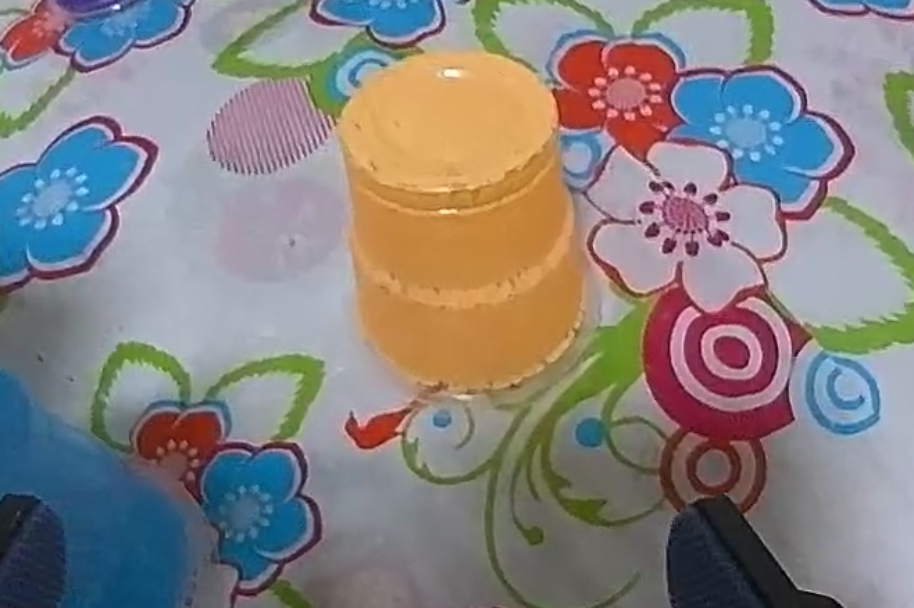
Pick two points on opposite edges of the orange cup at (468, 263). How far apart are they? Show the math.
Real size: about 9.2 cm
Edges: (445, 50), (483, 392)
Apparent size = sqrt((483 - 445)^2 + (392 - 50)^2) = 344 px
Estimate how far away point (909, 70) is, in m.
0.29
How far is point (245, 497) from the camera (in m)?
0.24
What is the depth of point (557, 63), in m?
0.33
